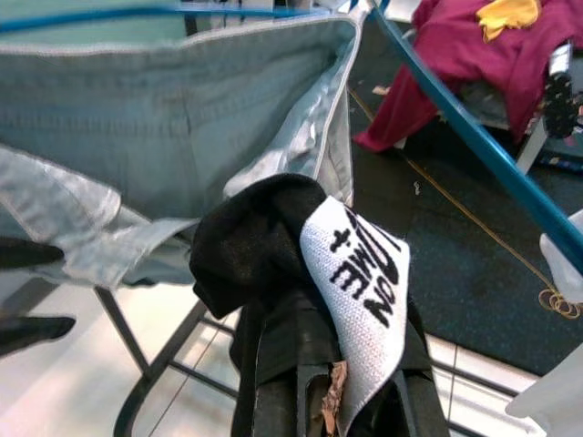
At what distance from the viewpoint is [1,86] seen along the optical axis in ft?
0.764

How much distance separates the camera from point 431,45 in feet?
3.573

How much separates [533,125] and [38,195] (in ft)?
4.587

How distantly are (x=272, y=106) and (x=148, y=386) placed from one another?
634mm

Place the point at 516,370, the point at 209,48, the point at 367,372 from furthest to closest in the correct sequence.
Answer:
the point at 516,370 → the point at 209,48 → the point at 367,372

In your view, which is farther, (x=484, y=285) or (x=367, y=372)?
(x=484, y=285)

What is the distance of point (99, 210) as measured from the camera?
27.2 cm

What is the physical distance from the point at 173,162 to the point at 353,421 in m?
0.272

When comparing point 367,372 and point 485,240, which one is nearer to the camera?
point 367,372

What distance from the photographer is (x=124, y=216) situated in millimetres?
286

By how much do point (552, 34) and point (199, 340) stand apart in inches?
47.74

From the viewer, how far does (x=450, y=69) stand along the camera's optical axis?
1039mm

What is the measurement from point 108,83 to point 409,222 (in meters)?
1.052

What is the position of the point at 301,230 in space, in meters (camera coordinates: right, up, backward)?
(0.002, -0.003, -0.072)

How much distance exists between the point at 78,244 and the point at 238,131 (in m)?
0.145

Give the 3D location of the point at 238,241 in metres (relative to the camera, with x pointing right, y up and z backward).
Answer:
(-0.013, -0.006, -0.085)

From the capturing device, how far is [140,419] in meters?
0.763

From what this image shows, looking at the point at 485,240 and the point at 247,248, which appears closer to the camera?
the point at 247,248

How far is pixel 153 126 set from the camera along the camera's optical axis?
27.8 centimetres

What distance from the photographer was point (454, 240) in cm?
112.2

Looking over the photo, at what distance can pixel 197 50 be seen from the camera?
0.243 meters

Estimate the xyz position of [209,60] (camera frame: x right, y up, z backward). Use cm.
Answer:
(-5.6, 10.5, -25.1)

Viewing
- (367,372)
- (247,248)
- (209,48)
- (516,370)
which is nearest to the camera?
(367,372)
